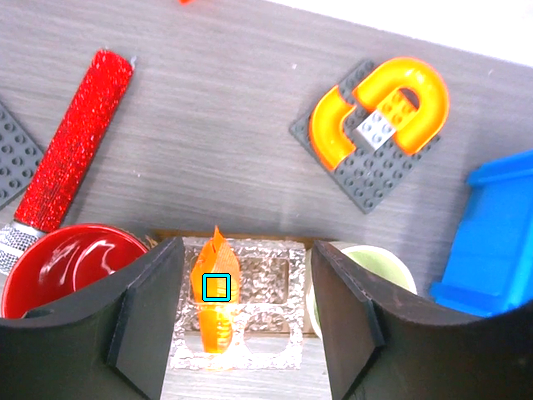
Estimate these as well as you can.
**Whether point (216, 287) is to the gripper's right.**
no

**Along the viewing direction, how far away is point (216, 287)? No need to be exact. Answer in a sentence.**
The z-distance from the camera to point (216, 287) is 27 centimetres.

